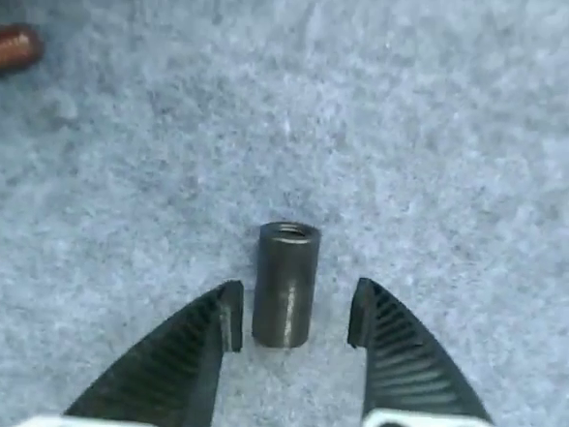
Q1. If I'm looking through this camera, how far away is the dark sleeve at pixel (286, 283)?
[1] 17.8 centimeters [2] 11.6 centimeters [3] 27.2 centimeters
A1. [2]

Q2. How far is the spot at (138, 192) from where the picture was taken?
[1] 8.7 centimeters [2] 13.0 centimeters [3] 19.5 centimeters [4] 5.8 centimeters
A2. [2]

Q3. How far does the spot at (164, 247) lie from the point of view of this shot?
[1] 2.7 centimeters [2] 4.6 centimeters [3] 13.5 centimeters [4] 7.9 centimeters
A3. [3]

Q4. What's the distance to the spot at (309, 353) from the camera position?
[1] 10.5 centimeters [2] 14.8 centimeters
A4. [2]

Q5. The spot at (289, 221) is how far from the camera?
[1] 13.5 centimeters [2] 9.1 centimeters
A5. [1]

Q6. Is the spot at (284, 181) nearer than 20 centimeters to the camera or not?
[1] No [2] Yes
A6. [2]

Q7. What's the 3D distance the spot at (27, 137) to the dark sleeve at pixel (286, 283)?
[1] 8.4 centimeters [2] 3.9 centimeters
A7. [1]

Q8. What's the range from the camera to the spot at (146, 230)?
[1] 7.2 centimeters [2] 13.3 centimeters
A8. [2]

